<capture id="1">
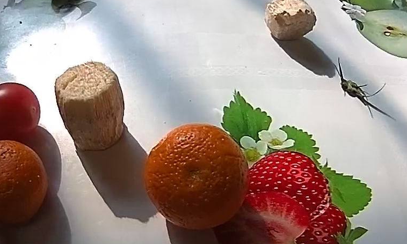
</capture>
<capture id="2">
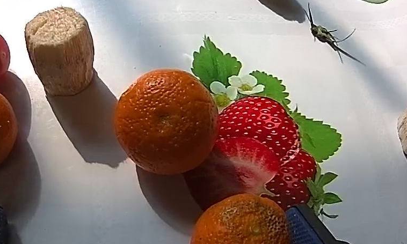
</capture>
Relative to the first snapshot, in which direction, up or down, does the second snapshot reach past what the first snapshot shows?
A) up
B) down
B) down
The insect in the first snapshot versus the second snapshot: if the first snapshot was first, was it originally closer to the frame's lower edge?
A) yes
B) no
A) yes
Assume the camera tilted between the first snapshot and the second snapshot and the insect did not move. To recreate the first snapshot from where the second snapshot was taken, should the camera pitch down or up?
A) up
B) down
A) up
